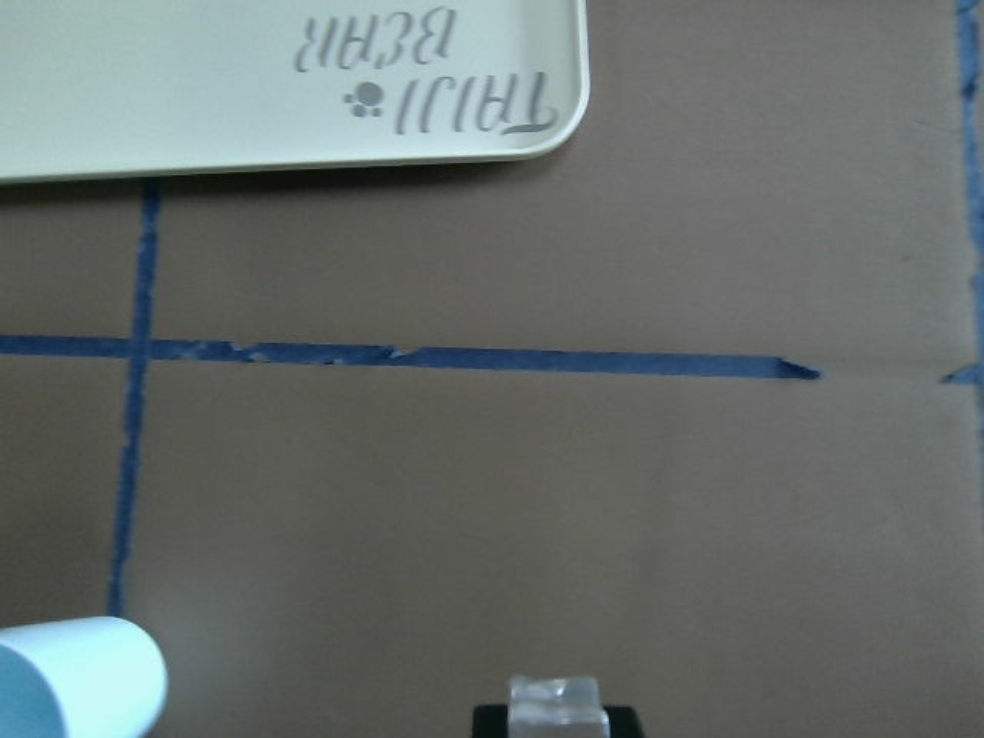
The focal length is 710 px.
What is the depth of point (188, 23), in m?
0.37
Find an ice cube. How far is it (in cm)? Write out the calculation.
Position in the image: (555, 701)
Edge pixels: (508, 707), (603, 707)
Span in the image = 603 - 508 = 95 px
Physical span ≈ 2.1 cm
Depth = focal length · physical span / span in the image = 710 · 2.1 / 95 = 15.7 cm
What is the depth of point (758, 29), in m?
0.34
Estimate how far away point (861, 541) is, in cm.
30.9
